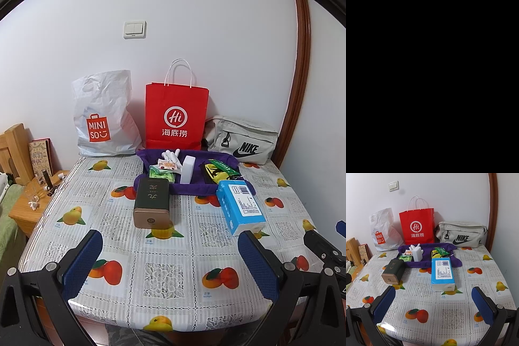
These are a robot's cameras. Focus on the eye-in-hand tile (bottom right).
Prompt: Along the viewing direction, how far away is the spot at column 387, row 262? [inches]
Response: 21.3 in

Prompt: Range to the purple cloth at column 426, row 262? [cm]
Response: 45.7 cm

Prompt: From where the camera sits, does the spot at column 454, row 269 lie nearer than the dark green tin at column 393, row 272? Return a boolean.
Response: false

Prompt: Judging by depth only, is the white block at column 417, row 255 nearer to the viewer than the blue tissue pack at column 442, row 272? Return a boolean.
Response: false

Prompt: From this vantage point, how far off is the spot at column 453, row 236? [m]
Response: 0.588 m

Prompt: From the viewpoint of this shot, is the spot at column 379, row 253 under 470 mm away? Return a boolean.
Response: false

